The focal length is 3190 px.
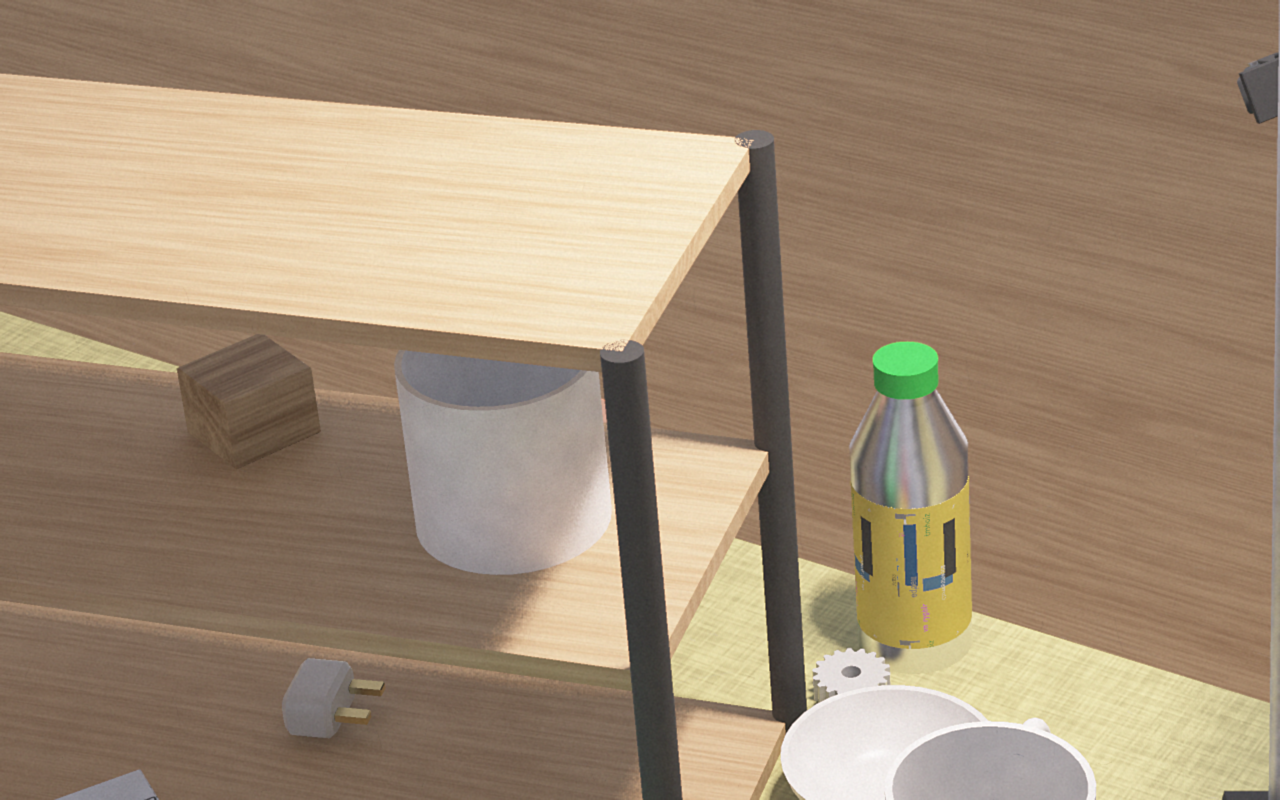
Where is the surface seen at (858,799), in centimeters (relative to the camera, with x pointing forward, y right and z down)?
(145.5, 10.0, 18.2)

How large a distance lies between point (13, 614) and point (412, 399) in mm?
386

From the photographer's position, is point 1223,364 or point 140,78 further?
point 140,78

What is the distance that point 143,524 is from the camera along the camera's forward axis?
1.404m

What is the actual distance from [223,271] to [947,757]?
0.369 m

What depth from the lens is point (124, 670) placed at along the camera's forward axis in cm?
157.0

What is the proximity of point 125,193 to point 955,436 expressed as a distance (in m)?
0.406

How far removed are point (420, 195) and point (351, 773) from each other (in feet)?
1.021

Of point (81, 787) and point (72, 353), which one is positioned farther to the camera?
point (72, 353)

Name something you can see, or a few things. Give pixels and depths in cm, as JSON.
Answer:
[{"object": "mug", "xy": [503, 461], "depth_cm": 132.0}, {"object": "bottle", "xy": [911, 518], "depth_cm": 149.0}]

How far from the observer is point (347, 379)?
9.870 ft

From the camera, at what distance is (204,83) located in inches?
140.63

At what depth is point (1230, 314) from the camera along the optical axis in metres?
2.989

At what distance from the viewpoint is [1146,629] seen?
8.481 feet

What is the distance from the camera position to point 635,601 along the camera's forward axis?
1.256 metres

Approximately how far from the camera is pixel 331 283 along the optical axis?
1264 mm

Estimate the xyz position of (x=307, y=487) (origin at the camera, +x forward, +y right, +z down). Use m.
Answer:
(1.419, -0.148, 0.039)

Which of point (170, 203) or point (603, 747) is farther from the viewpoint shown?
point (603, 747)
